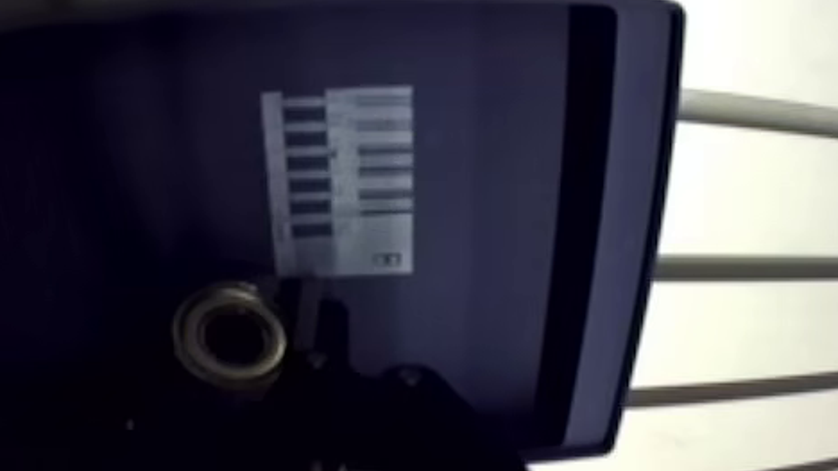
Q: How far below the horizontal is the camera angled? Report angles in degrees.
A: 63
